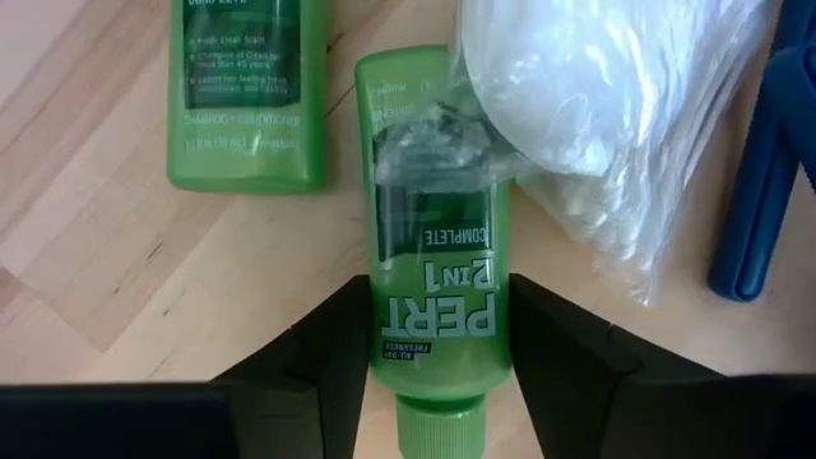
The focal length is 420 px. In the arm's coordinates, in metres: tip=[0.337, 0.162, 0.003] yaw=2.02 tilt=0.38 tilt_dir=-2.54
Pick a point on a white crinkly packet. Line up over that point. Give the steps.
White crinkly packet: at (599, 115)
Spot straight below the gripper: (445, 298)
Error right in the picture ≈ 0.029 m
Error up in the picture ≈ 0.039 m
Picture right, in the arm's axes = (cos(yaw), sin(yaw)) = (cos(2.02), sin(2.02)) = (-0.434, 0.901)
Picture up, in the arm's axes = (-sin(yaw), cos(yaw)) = (-0.901, -0.434)
Move = error right · picture right + error up · picture up = 0.029 · (-0.434, 0.901) + 0.039 · (-0.901, -0.434) = (-0.048, 0.009) m
New position = tip + move = (0.337, 0.162) + (-0.048, 0.009) = (0.289, 0.171) m
Length of the move = √((-0.048)² + 0.009²) = 0.049 m
Lined up before the move (within 0.02 m)? 0.049 ≥ 0.02, so no
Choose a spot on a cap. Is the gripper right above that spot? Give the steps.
Cap: at (439, 427)
Spot straight below the gripper: (445, 298)
Error right in the picture ≈ -0.002 m
Error up in the picture ≈ -0.027 m
Picture right, in the arm's axes = (cos(yaw), sin(yaw)) = (cos(2.02), sin(2.02)) = (-0.434, 0.901)
Picture up, in the arm's axes = (-sin(yaw), cos(yaw)) = (-0.901, -0.434)
Move = error right · picture right + error up · picture up = -0.002 · (-0.434, 0.901) + (-0.027) · (-0.901, -0.434) = (0.025, 0.010) m
New position = tip + move = (0.337, 0.162) + (0.025, 0.010) = (0.362, 0.172) m
Length of the move = √(0.025² + 0.010²) = 0.027 m
Lined up (within 0.02 m)? 0.027 ≥ 0.02, so no
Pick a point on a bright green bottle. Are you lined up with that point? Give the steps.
Bright green bottle: at (434, 276)
Spot straight below the gripper: (445, 298)
Error right in the picture ≈ -0.003 m
Error up in the picture ≈ 0.008 m
Picture right, in the arm's axes = (cos(yaw), sin(yaw)) = (cos(2.02), sin(2.02)) = (-0.434, 0.901)
Picture up, in the arm's axes = (-sin(yaw), cos(yaw)) = (-0.901, -0.434)
Move = error right · picture right + error up · picture up = -0.003 · (-0.434, 0.901) + 0.008 · (-0.901, -0.434) = (-0.006, -0.006) m
New position = tip + move = (0.337, 0.162) + (-0.006, -0.006) = (0.331, 0.156) m
Length of the move = √((-0.006)² + (-0.006)²) = 0.008 m
Lined up (within 0.02 m)? 0.008 < 0.02, so yes
